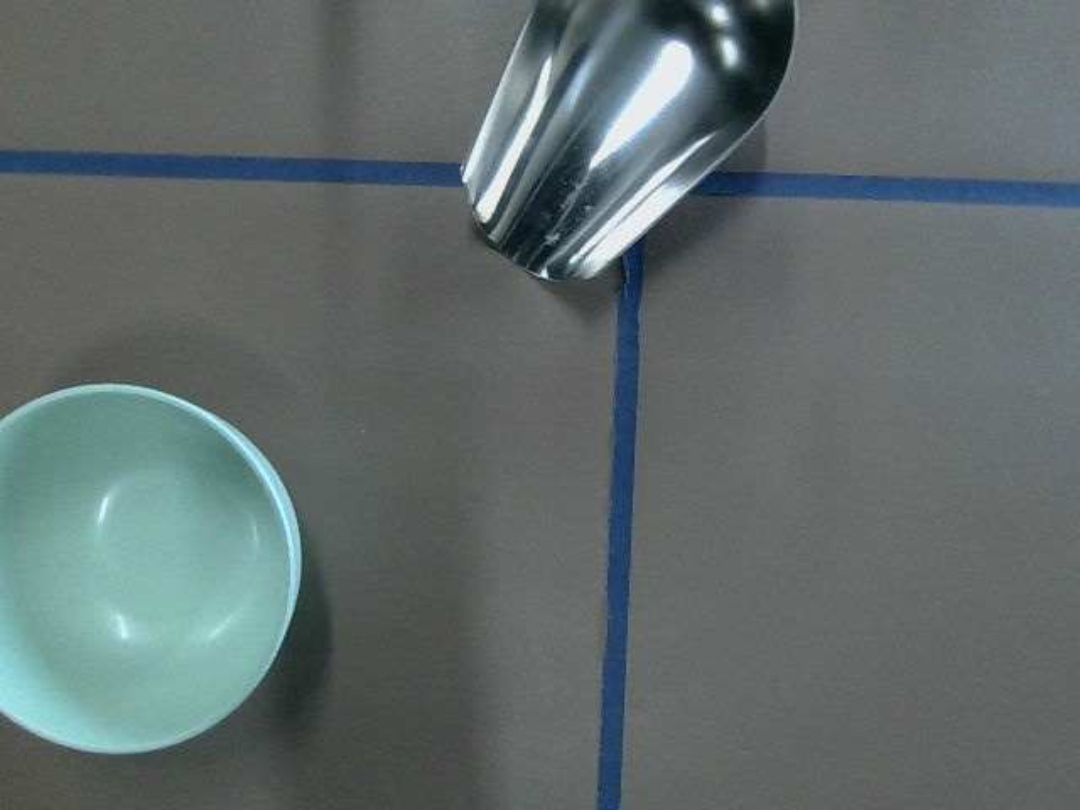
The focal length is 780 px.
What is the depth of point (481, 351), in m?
0.334
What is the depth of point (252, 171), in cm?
33.5
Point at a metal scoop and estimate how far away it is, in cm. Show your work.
Location: (625, 97)
Opposite edges: (507, 69), (719, 161)
Size in pixels = sqrt((719 - 507)^2 + (161 - 69)^2) = 231 px
Real size: about 9.0 cm
Depth = focal length * real size / size in pixels = 780 * 9.0 / 231 = 30.4 cm
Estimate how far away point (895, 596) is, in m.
0.333
